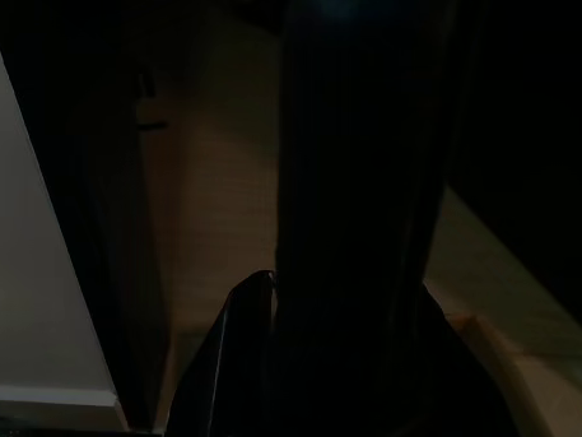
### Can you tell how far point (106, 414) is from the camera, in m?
0.692 meters.

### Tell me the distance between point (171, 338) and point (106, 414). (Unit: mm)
159 millimeters.

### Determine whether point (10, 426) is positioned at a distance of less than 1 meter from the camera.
Yes.

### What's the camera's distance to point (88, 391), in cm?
67.0 centimeters.

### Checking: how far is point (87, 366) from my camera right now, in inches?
24.9 inches.

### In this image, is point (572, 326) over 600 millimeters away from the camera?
Yes.

